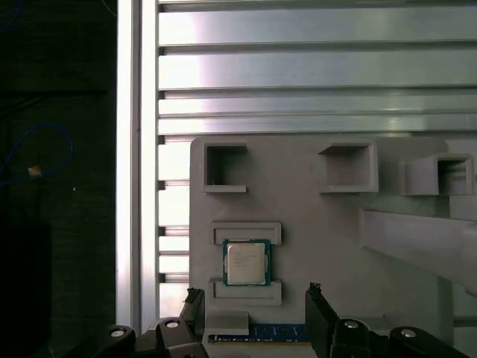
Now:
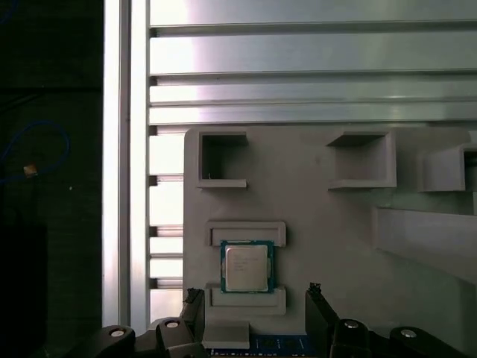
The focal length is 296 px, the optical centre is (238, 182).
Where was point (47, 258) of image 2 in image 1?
[51, 257]
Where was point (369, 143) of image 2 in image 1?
[356, 152]
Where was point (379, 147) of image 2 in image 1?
[364, 156]
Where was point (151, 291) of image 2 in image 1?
[160, 285]
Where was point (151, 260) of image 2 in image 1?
[160, 257]
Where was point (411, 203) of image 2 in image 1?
[394, 206]
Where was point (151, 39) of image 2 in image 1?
[160, 57]
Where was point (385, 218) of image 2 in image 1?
[370, 219]
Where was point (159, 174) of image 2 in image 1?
[167, 180]
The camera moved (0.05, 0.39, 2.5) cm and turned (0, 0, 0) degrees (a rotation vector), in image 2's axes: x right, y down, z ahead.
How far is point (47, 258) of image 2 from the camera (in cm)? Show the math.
Same point in image 1: (51, 257)
Lens distortion: small
With the camera's turn undone = (51, 257) rotated by (0, 0, 0) degrees = (51, 257)
Parallax in x = 51 - 47 = 4 px, too small to triangulate
Depth by eye ≈ 108.4 cm
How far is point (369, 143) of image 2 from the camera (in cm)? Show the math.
Same point in image 1: (356, 152)
Lens distortion: small
With the camera's turn undone = (356, 152) rotated by (0, 0, 0) degrees = (356, 152)
Parallax in x = 356 - 369 = -13 px
Pixels from centre = 356 - 238 = 118 px
Depth = (focal length × move right - pixels from centre × move ahead) / parallax = (296 × 0.05 - 118 × 2.5) / (-13) = (14.8 - 295) / (-13) = -280.2 / (-13) = 21.6 cm
